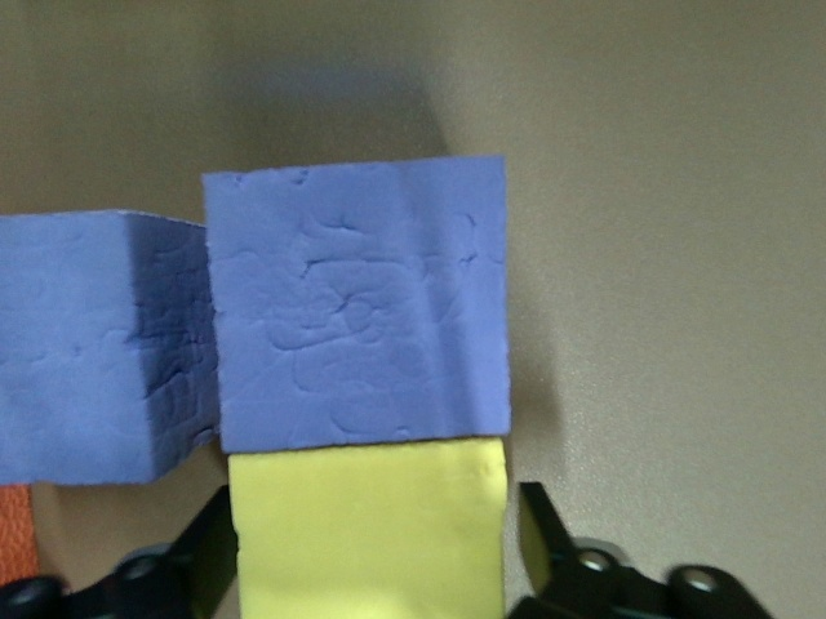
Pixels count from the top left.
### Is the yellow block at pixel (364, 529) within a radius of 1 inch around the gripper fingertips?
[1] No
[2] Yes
[1]

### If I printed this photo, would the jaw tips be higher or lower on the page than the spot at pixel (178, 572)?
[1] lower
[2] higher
[2]

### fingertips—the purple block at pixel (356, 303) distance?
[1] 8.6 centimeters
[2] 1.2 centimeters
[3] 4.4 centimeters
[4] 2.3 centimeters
[1]

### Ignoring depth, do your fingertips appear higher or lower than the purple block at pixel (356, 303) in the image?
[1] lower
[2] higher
[1]

